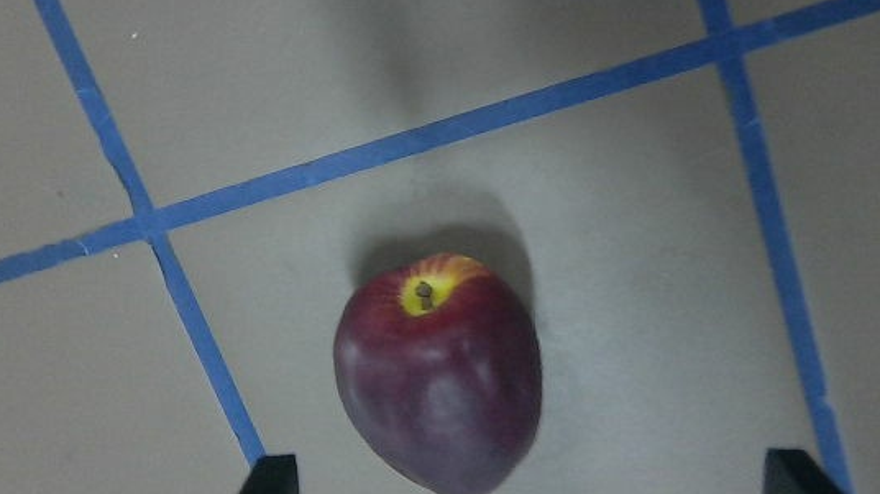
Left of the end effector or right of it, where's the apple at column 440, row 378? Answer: Left.
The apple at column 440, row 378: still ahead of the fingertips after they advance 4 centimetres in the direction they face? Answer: Yes.
